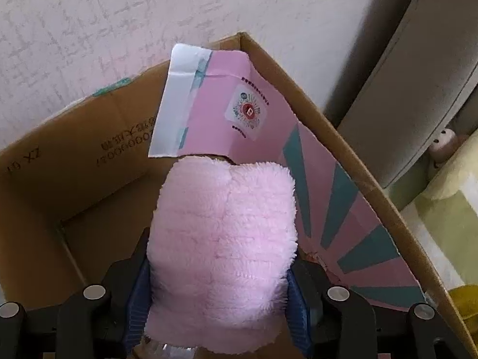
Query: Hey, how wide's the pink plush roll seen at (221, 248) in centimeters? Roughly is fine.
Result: I'd say 5 centimetres.
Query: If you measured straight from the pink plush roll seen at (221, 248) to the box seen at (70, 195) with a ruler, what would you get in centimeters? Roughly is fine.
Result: It comes to 16 centimetres.
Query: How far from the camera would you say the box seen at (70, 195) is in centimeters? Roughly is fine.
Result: 20 centimetres, roughly.
